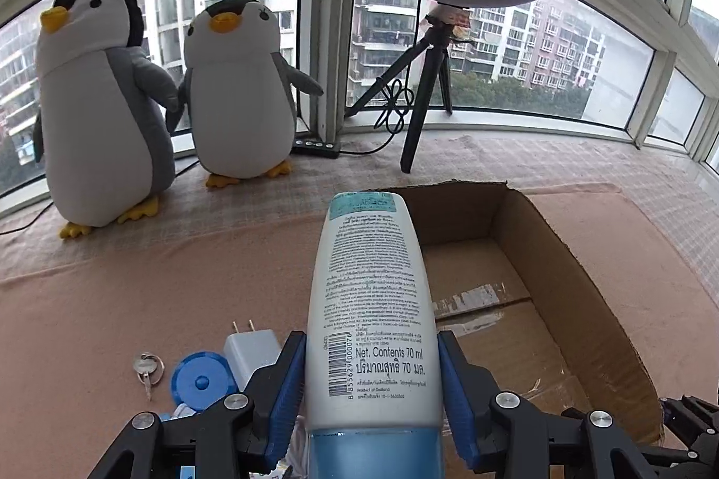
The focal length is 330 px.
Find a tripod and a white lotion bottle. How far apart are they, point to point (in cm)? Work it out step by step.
Tripod: pixel (435, 40), depth ≈ 33.0 cm
White lotion bottle: pixel (374, 393), depth ≈ 8.9 cm
Gap in the image plane ≈ 31.1 cm
Depth gap = 33.0 - 8.9 = 24.1 cm
Distance = √(gap in the image plane² + depth gap²) = √(31.1² + 24.1²) = 39.3 cm
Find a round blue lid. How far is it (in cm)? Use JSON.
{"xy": [200, 379], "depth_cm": 18.1}
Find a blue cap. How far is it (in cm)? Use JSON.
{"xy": [365, 475], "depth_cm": 7.7}
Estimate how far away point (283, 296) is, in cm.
24.7
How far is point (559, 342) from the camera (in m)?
0.229
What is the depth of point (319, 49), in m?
0.336
